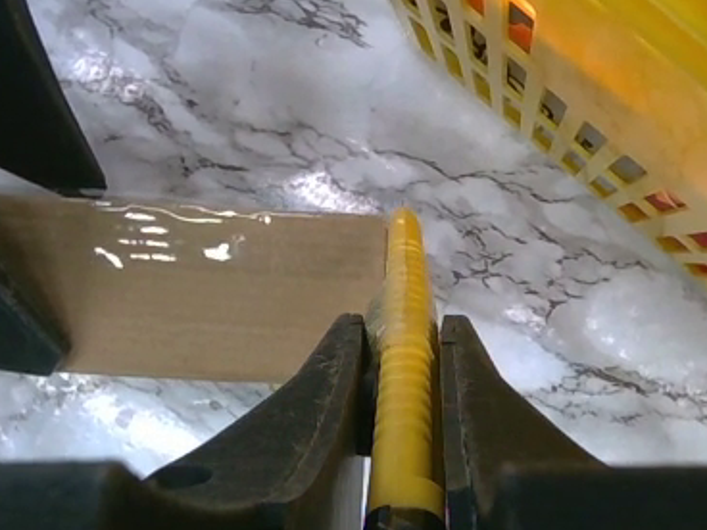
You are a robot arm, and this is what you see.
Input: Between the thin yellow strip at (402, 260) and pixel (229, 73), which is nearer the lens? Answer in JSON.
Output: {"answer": "thin yellow strip at (402, 260)"}
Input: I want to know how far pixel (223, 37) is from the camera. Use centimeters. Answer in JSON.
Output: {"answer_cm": 32.8}
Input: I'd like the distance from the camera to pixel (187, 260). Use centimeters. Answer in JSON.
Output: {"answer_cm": 21.2}
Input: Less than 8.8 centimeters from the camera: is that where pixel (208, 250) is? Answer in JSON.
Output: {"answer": false}
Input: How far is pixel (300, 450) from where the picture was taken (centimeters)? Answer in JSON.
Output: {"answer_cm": 8.6}
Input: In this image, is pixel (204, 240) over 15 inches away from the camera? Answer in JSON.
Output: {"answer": false}
